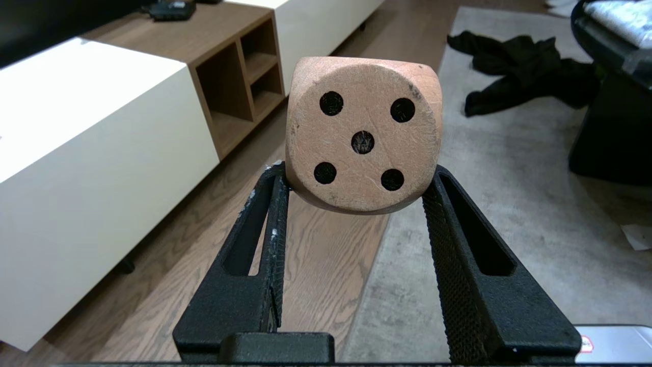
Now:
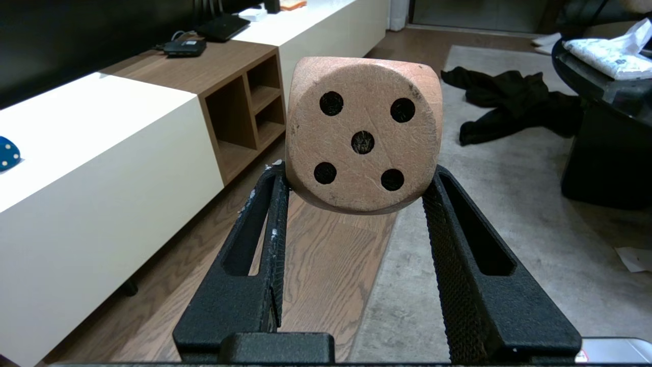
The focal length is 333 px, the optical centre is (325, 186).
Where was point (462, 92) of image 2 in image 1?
[469, 58]
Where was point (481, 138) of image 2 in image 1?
[487, 109]
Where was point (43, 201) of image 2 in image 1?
[24, 183]
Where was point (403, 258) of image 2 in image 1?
[404, 235]
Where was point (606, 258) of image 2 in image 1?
[611, 235]
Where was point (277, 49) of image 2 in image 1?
[272, 12]
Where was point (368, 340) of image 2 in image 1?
[368, 318]
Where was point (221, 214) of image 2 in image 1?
[217, 189]
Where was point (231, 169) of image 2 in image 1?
[226, 143]
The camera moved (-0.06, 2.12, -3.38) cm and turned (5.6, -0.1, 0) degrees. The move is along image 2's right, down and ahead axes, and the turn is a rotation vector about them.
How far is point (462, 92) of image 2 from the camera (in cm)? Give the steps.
Same point in image 1: (469, 58)
Lens distortion: small
Corrected for the turn = (469, 58) rotated by (-5.6, 0.1, 0) degrees = (465, 94)
Disparity in x = 465 − 462 = 3 px, too small to triangulate
Depth ≈ 163.2 cm
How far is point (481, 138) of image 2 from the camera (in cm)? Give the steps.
Same point in image 1: (487, 109)
Lens distortion: small
Corrected for the turn = (487, 109) rotated by (-5.6, 0.1, 0) degrees = (485, 143)
Disparity in y = 143 − 138 = 5 px, too small to triangulate
Depth ≈ 130.0 cm
